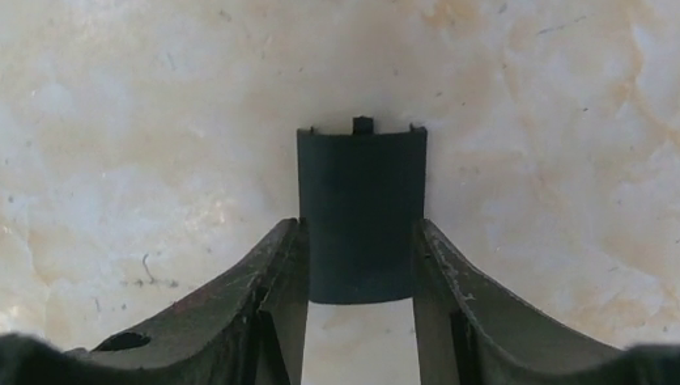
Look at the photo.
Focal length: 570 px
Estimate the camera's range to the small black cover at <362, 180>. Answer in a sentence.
The distance between the lens and the small black cover at <362, 180> is 6.5 in.
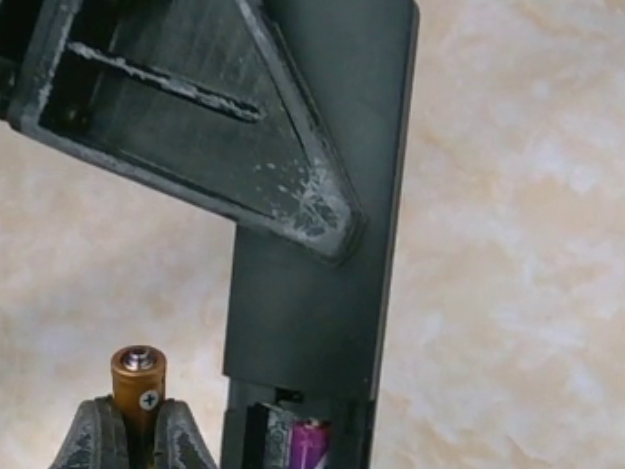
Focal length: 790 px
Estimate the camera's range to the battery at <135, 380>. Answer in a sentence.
The distance between the lens and the battery at <135, 380> is 5.1 in.
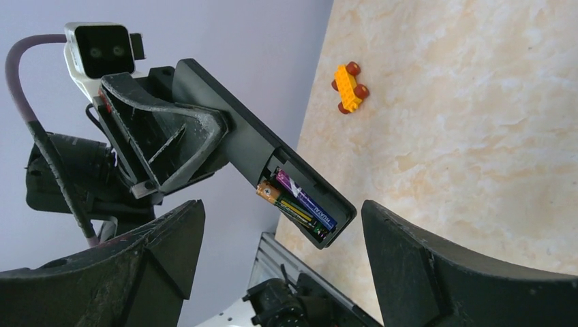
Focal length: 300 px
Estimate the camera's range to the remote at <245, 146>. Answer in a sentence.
The distance between the lens and the remote at <245, 146> is 6.9 in.
